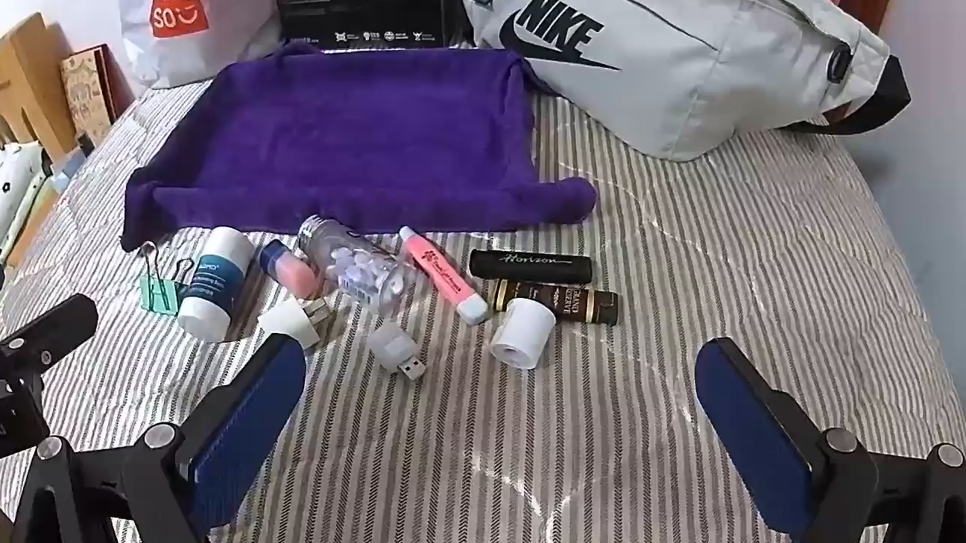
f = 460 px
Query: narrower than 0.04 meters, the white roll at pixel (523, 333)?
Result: yes
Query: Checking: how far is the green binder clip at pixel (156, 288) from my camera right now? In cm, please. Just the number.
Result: 26.6
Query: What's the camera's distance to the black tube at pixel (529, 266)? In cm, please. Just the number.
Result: 29.5
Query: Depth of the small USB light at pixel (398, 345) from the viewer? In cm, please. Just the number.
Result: 24.3
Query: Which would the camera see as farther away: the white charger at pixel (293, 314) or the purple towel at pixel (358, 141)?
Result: purple towel
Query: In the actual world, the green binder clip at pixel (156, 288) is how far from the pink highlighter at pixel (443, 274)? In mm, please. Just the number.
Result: 221
